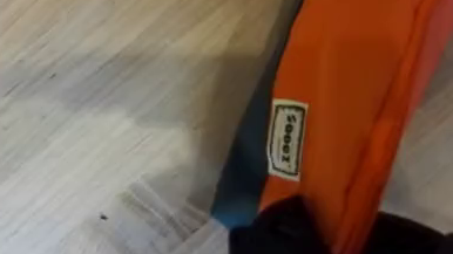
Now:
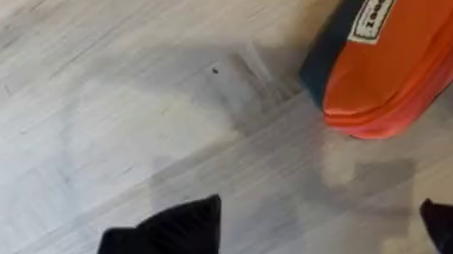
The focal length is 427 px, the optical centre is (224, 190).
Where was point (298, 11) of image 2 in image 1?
[187, 133]
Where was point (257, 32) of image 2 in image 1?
[144, 164]
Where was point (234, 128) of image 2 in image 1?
out of view
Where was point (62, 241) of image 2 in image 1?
out of view
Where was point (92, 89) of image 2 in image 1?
out of view
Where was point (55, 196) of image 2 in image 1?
out of view
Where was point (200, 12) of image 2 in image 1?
[71, 154]
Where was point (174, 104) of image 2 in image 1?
out of view
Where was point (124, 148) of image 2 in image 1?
out of view
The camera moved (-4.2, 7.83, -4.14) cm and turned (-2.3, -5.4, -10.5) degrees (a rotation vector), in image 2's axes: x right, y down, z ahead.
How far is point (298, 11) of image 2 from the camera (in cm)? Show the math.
Same point in image 1: (187, 133)
Lens distortion: small
Corrected for the turn = (187, 133) rotated by (2.3, 5.4, 10.5) degrees = (240, 114)
Disparity in y = 114 - 11 = 103 px
Pixels from centre = 114 - 190 = -76 px
Depth = (focal length * move down - pixels from centre * move ahead) / disparity = (427 * 7.83 - (-76) * (-4.14)) / 103 = (3343.41 - 314.64) / 103 = 3028.77 / 103 = 29.4 cm
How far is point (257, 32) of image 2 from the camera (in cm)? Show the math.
Same point in image 1: (144, 164)
Lens distortion: small
Corrected for the turn = (144, 164) rotated by (2.3, 5.4, 10.5) degrees = (192, 137)
Disparity in y = 137 - 32 = 105 px
Pixels from centre = 137 - 190 = -53 px
Depth = (focal length * move down - pixels from centre * move ahead) / disparity = (427 * 7.83 - (-53) * (-4.14)) / 105 = (3343.41 - 219.42) / 105 = 3123.99 / 105 = 29.8 cm
